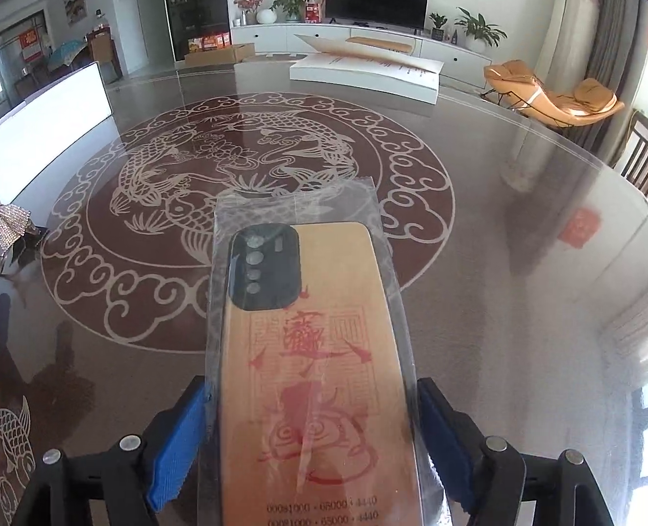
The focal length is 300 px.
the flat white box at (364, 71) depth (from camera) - 12.2 inches
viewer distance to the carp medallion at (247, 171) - 7.1 inches
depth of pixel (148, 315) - 4.5 inches
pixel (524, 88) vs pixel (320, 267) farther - pixel (524, 88)
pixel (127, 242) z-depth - 5.6 inches
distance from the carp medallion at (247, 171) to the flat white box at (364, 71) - 9.3 inches
